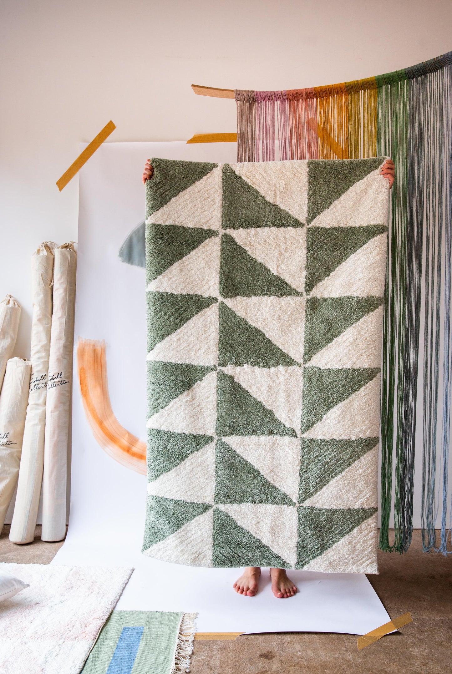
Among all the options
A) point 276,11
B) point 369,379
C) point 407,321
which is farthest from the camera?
point 276,11

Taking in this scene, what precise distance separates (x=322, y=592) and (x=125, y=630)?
0.66 meters

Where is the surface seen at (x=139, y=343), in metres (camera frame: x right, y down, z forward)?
(-0.39, 0.03, 2.00)

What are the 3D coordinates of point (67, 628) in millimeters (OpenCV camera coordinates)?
(-468, 860, 1326)

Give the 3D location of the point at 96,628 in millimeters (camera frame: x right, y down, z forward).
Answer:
(-380, 856, 1321)

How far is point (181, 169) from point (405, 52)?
4.06ft

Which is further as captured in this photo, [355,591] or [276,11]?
[276,11]

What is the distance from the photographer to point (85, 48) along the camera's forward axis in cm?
201

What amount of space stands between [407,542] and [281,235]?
3.85ft

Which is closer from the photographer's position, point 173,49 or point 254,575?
point 254,575

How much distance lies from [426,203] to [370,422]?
2.92 ft

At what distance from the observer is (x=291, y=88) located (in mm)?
1969

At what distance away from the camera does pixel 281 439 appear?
4.59ft

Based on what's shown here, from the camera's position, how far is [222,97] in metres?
1.62

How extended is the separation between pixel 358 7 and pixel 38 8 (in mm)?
1415

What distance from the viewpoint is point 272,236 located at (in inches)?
55.9

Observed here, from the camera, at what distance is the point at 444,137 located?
153 centimetres

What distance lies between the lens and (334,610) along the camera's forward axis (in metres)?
1.43

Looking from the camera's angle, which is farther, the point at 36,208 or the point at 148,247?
the point at 36,208

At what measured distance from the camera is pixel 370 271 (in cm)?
136

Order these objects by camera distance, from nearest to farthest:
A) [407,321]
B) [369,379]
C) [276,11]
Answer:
[369,379], [407,321], [276,11]

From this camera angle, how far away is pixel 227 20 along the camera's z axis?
6.47ft

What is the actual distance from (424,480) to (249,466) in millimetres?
724
